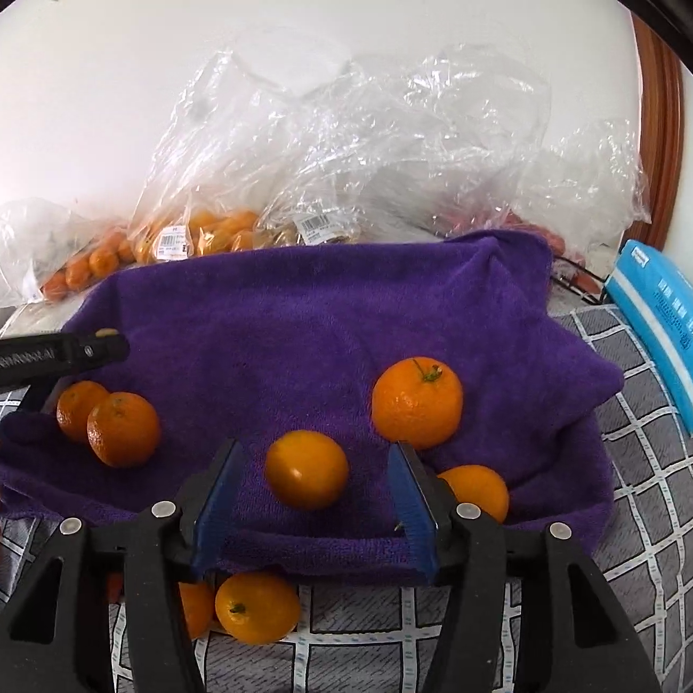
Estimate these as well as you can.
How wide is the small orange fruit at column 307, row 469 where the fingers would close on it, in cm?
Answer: 3.4 cm.
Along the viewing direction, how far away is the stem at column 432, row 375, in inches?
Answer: 5.3 in.
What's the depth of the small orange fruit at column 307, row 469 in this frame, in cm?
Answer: 12.0 cm.
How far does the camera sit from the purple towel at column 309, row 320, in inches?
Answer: 8.7 in.
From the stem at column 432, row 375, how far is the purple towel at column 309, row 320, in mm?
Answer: 107 mm.
